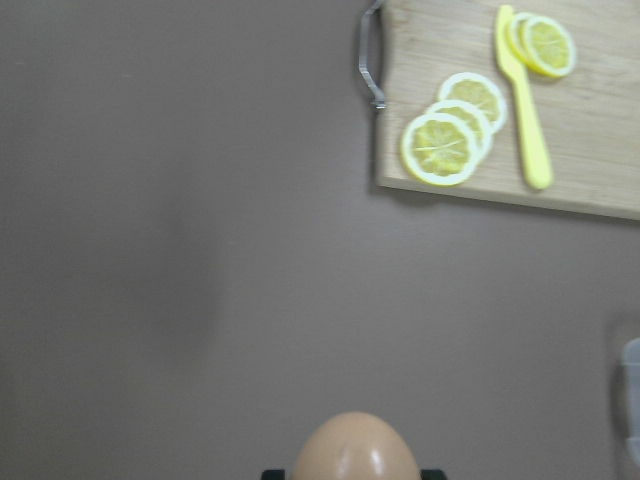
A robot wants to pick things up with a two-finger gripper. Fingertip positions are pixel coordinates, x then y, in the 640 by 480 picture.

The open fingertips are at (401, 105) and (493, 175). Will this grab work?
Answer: Yes

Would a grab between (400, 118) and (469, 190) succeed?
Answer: Yes

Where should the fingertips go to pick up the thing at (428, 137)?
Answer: [[410, 106], [483, 180]]

